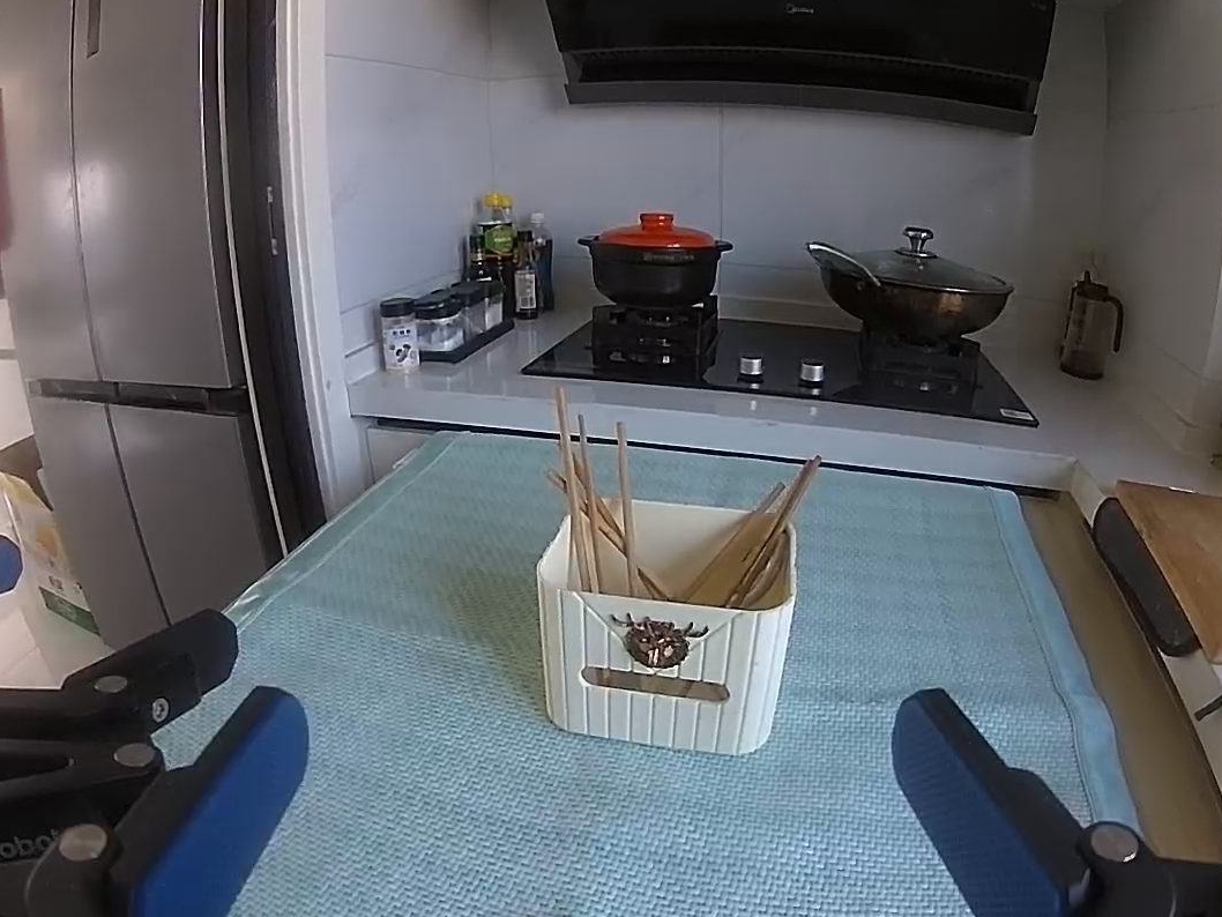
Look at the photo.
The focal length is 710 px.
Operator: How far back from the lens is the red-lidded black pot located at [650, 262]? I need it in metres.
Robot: Roughly 1.056 m.
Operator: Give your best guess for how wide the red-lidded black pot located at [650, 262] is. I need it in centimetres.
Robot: About 20.1 cm.
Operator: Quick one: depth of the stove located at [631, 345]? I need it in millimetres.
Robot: I'd estimate 1110 mm.
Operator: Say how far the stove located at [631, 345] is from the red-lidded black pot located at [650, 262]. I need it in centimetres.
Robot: 13.7 cm or so.
